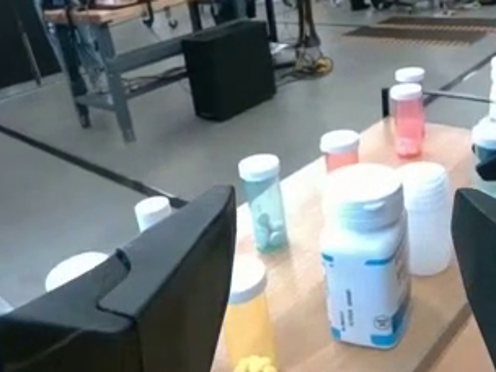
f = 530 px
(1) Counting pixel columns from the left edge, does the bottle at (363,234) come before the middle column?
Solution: no
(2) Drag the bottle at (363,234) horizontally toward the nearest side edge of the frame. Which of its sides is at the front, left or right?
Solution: right
